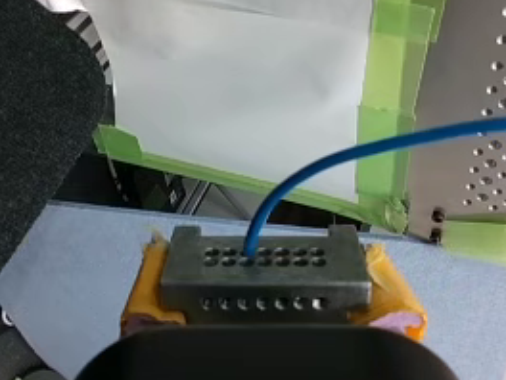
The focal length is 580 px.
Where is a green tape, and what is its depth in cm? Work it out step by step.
Pixel: (495, 242)
Opposite edges: (488, 259), (496, 218)
Size in pixels = sqrt((496 - 488)^2 + (259 - 218)^2) = 42 px
Physical size: about 3.7 cm
Distance = focal length * physical size / size in pixels = 580 * 3.7 / 42 = 51.1 cm
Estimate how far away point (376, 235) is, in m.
0.55
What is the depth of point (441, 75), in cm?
39.3
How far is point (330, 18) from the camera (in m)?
0.40
